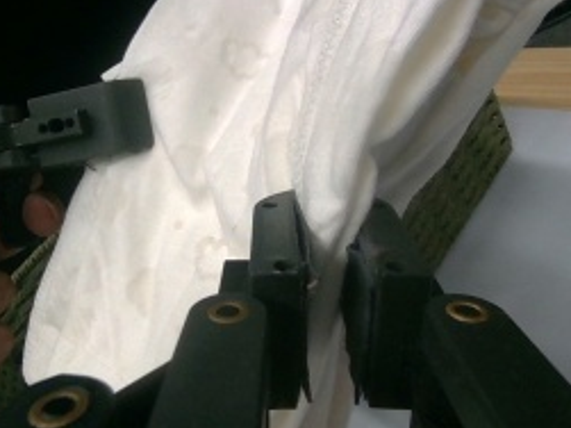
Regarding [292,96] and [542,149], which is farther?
[542,149]

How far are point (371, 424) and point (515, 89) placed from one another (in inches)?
12.23

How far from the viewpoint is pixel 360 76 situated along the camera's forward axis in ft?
0.274

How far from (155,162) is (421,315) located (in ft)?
0.358

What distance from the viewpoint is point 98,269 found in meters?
0.160

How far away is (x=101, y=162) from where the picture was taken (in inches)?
6.60

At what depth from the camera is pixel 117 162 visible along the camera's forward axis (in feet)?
0.538

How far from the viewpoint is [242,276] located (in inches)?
3.30

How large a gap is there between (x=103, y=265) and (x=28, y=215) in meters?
0.050

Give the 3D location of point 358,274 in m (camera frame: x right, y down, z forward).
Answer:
(0.012, 0.010, 0.086)

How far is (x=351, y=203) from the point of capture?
0.090m

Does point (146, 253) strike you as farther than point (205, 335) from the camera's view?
Yes

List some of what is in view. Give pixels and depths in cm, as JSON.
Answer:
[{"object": "fabric", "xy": [267, 142], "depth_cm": 12.4}]

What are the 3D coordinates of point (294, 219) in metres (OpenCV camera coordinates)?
(0.002, 0.001, 0.091)

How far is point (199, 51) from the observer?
6.01 inches

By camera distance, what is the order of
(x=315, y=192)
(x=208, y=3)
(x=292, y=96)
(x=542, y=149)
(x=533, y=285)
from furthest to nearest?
(x=542, y=149)
(x=533, y=285)
(x=208, y=3)
(x=292, y=96)
(x=315, y=192)

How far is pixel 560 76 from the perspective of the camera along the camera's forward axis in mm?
422

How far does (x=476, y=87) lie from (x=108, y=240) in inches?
4.65
